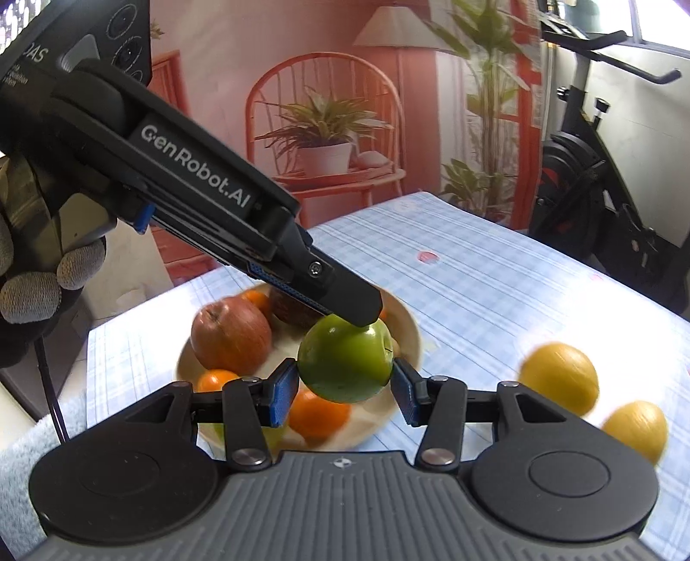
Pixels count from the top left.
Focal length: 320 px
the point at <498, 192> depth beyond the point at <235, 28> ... 368 millimetres
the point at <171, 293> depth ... 379 millimetres
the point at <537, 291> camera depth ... 303 millimetres
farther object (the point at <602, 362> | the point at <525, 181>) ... the point at <525, 181>
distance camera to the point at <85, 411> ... 226 millimetres
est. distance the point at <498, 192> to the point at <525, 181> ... 123 millimetres
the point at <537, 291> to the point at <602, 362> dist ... 112 millimetres
